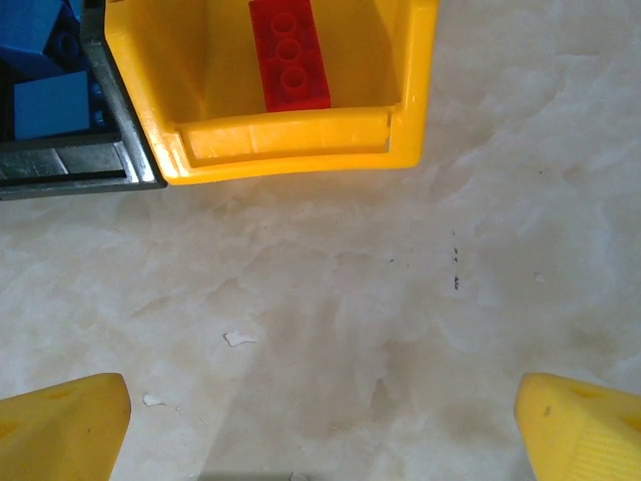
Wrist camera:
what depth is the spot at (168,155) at 174 millimeters
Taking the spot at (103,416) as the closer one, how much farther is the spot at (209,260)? 125 millimeters
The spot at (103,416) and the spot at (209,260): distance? 128 millimeters
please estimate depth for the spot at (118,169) 183 millimeters
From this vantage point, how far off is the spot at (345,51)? 220 millimeters
